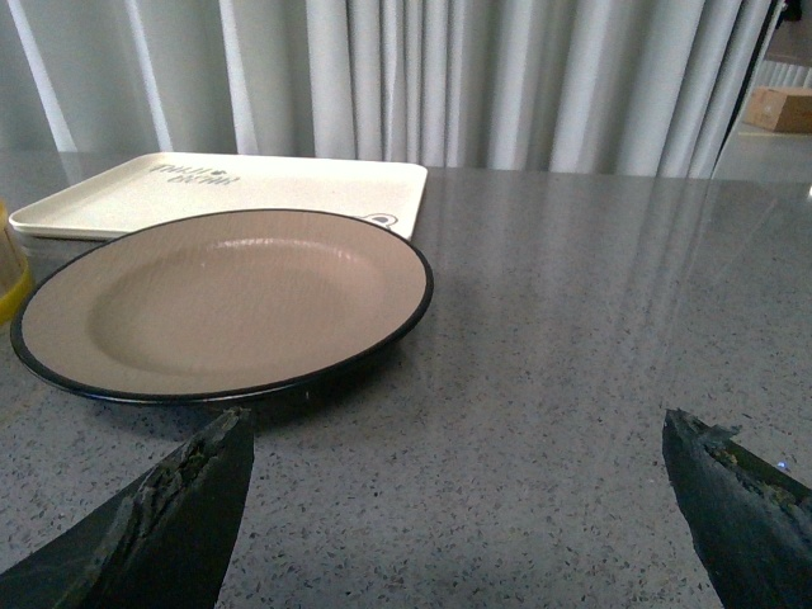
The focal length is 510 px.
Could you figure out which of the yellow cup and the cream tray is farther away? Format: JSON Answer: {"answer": "cream tray"}
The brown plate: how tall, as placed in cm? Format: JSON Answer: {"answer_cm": 5.0}
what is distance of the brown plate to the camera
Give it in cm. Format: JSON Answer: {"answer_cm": 32.8}
